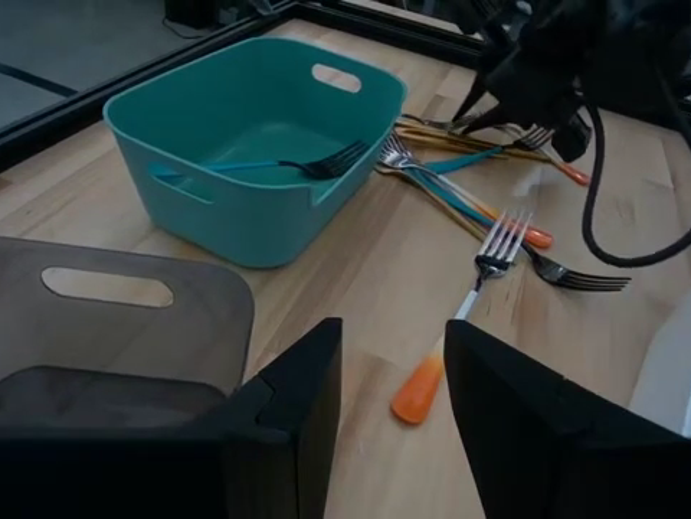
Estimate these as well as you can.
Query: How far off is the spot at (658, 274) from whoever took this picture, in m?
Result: That's 0.374m.
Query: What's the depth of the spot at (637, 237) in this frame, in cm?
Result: I'd estimate 40.8cm.
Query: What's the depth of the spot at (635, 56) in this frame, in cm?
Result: It's about 30.0cm away.
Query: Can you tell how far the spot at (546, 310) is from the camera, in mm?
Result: That's 327mm.
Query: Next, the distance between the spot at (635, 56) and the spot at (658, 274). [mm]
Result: ~176mm
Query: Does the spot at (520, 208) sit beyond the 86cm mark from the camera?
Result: Nope.
